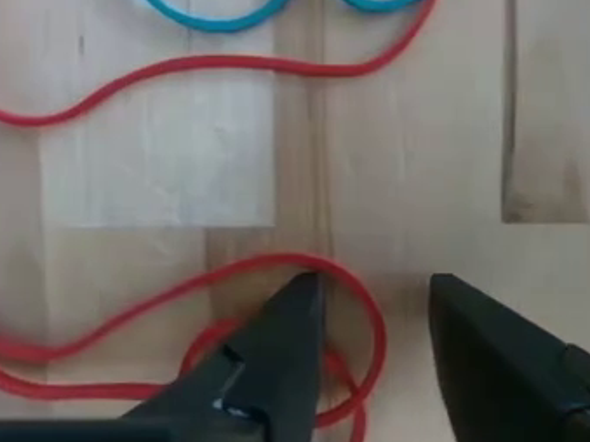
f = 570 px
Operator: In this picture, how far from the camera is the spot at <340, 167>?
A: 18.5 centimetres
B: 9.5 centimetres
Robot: B
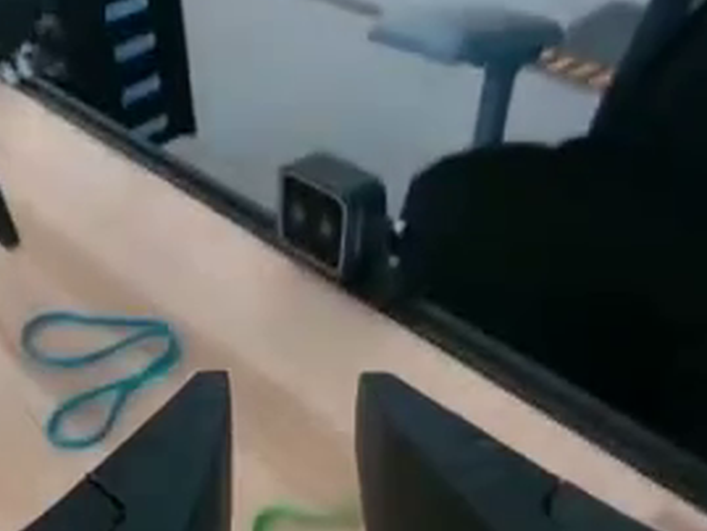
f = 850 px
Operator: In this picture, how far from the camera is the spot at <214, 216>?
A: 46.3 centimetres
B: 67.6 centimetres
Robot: A
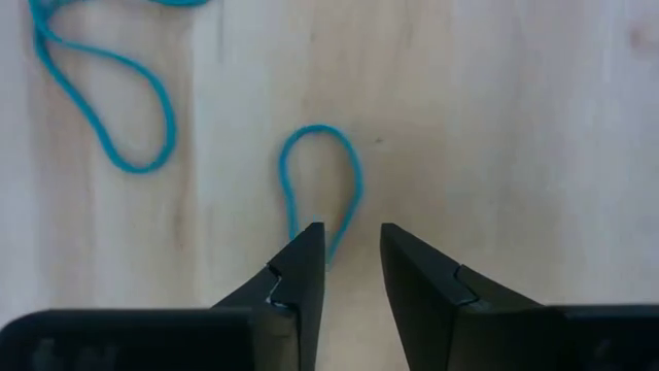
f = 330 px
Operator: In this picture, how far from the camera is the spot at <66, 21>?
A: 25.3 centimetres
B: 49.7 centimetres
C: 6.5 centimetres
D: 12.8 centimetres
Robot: D
